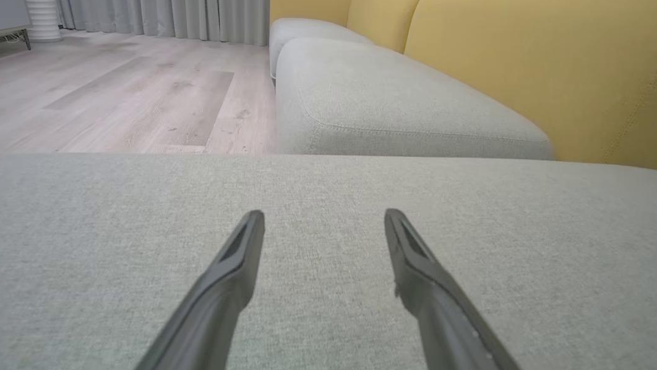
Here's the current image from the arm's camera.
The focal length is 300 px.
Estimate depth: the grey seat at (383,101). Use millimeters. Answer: Estimated at 602 millimeters.
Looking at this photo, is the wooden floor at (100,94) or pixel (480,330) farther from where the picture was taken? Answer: The wooden floor at (100,94) lies farther out.
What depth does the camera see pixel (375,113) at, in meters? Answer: I'd estimate 0.563 meters.
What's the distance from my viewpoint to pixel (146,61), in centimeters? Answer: Roughly 207.9 centimeters from the viewpoint.
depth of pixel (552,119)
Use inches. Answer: About 27.3 inches from the camera.
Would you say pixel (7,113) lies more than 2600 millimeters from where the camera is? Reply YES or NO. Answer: NO
